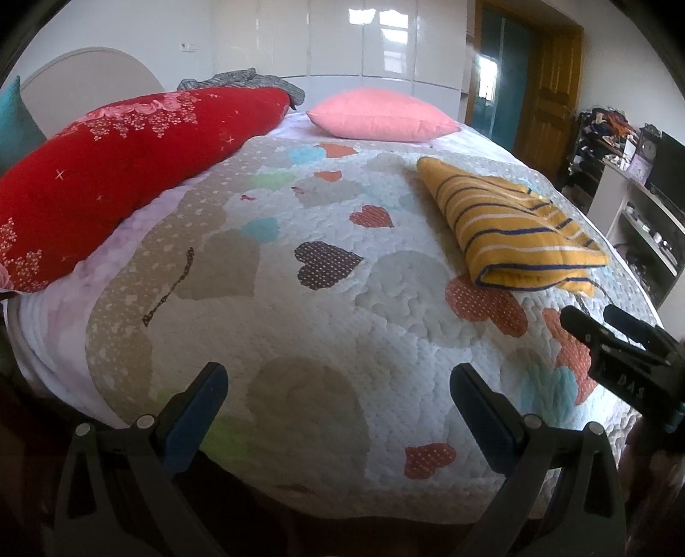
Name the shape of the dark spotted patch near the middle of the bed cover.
A heart

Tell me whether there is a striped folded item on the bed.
Yes, a yellow item with dark and white stripes is lying folded on the bed.

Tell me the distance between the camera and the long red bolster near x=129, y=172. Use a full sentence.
The long red bolster near x=129, y=172 appears at a camera distance of 31.4 cm.

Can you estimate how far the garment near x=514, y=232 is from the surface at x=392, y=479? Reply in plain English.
Straight-line distance, the surface at x=392, y=479 to the garment near x=514, y=232: 25.0 cm.

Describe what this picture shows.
A bed with a patterned quilted cover holds a long red bolster, a pink pillow and a folded striped cloth, with black gripper parts in the foreground and a wooden door and shelves behind.

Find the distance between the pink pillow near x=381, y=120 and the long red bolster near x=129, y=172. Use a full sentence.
The Euclidean distance from the pink pillow near x=381, y=120 to the long red bolster near x=129, y=172 measures 59.2 cm.

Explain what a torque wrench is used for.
It is used to tighten bolts or nuts to a specific torque.

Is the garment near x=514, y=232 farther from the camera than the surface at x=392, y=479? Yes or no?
yes

